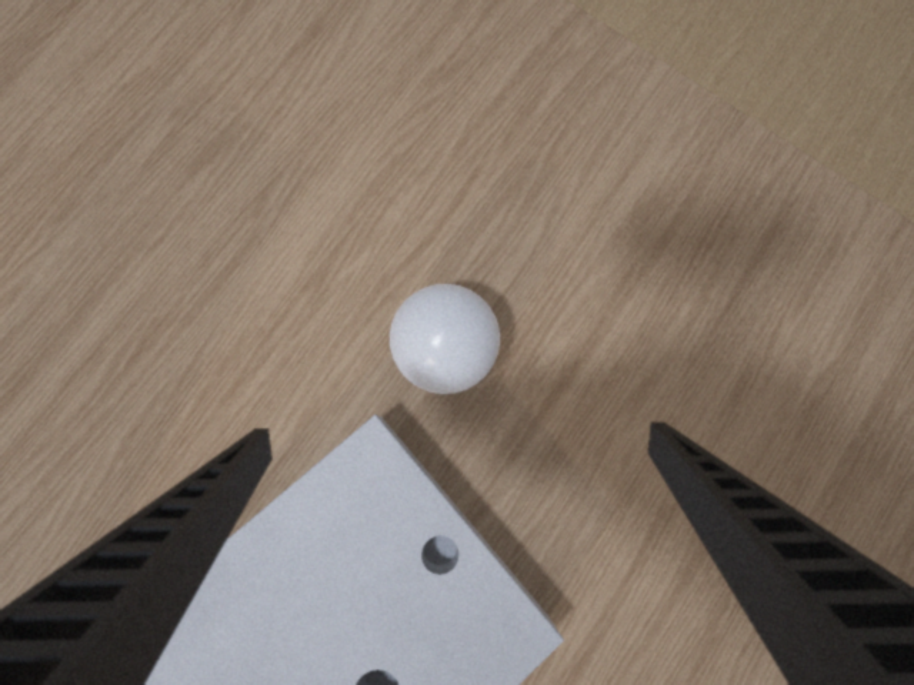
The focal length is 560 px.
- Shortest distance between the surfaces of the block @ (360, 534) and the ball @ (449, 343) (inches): 1
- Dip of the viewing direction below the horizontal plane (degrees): 80
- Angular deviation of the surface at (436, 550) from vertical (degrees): 90
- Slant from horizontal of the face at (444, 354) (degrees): 25
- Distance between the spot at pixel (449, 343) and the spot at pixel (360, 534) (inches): 4
